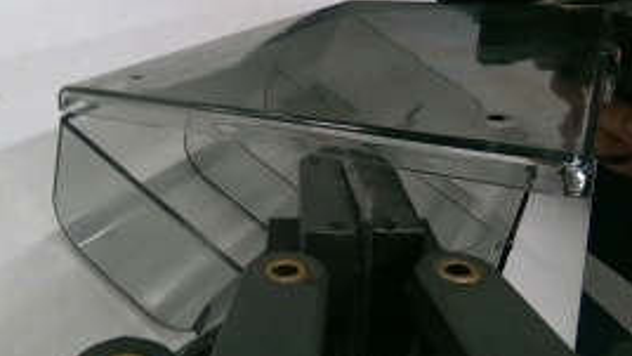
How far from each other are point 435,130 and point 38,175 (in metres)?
0.14

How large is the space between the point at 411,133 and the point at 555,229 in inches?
9.24

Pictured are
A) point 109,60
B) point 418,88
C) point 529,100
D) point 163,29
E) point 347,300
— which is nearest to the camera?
point 347,300

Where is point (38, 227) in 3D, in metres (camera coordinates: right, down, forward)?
(-0.088, 0.016, 0.157)

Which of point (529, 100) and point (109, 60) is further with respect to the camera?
point (109, 60)

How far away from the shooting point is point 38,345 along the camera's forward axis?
5.22 inches

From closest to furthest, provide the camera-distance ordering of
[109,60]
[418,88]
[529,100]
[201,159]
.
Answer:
1. [529,100]
2. [418,88]
3. [201,159]
4. [109,60]

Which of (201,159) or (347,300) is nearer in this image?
(347,300)

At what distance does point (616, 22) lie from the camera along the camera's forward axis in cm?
25.5

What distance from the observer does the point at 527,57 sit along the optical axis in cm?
17.3

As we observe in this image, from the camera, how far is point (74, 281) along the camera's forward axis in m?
0.15

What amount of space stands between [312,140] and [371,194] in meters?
0.02

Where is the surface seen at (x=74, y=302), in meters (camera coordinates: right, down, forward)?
(-0.071, 0.037, 0.145)

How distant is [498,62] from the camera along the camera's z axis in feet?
0.56

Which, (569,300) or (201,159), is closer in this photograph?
(201,159)

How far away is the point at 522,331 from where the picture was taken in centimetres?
6.3

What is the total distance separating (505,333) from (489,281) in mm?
11

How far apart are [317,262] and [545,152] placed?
43mm

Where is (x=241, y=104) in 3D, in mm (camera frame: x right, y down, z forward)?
(-18, -18, 123)

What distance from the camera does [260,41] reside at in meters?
0.21

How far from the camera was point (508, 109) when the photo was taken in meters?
0.11

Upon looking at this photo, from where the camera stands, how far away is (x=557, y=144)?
90mm
